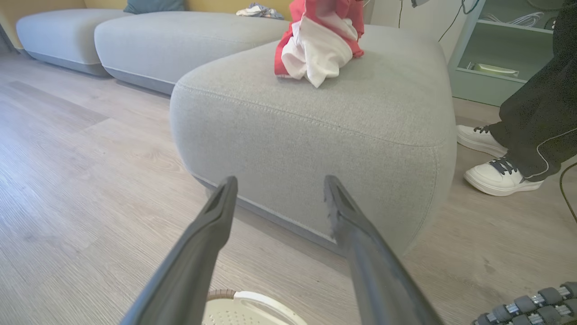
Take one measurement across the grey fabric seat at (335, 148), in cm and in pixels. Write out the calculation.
Physical span: about 54.4 cm
Opposite edges: (192, 174), (454, 127)
Span in the image = sqrt((454 - 192)^2 + (174 - 127)^2) = 266 px
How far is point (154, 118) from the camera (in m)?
1.01
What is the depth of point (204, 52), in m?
0.89
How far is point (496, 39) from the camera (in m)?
1.19
